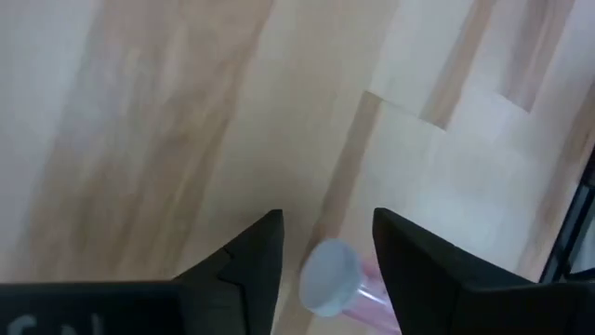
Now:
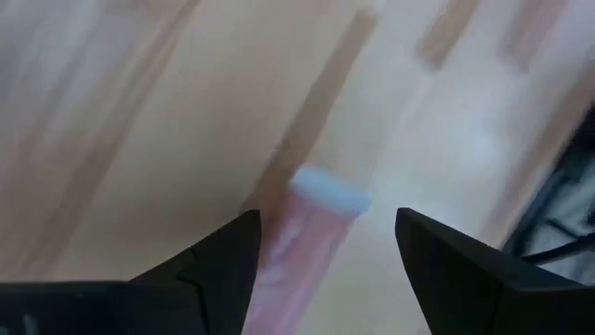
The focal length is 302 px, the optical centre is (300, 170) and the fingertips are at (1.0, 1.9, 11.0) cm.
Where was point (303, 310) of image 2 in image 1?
out of view
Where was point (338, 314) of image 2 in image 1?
out of view
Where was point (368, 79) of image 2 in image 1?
[384, 151]
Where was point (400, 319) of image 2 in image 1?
out of view
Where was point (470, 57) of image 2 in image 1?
[474, 110]
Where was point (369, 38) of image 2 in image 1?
[378, 115]
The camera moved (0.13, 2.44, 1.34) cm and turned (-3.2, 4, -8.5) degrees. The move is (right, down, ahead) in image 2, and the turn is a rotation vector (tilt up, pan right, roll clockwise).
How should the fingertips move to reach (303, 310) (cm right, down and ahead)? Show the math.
Match in image 1: out of view, so can't triangulate
Depth ≈ 13.3 cm
Right of the camera = (x - centre x) · depth / focal length = (303 - 300) · 13.3 / 302 = 0.1 cm
Down from the camera = (y - centre y) · depth / focal length = (310 - 170) · 13.3 / 302 = 6.2 cm
Offset = (right, down, depth) - fingertips = (0.1, 6.2, 13.3) - (1.0, 1.9, 11.0) = (-0.9, 4.3, 2.3) cm
Is that point where the fingertips would close? no
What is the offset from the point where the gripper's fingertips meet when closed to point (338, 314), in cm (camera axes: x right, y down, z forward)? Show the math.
Match in image 1: out of view, so can't triangulate
Depth ≈ 14.1 cm
Right of the camera = (x - centre x) · depth / focal length = (338 - 300) · 14.1 / 302 = 1.8 cm
Down from the camera = (y - centre y) · depth / focal length = (314 - 170) · 14.1 / 302 = 6.7 cm
Offset = (right, down, depth) - fingertips = (1.8, 6.7, 14.1) - (1.0, 1.9, 11.0) = (0.8, 4.8, 3.1) cm
Is that point where the fingertips would close? no
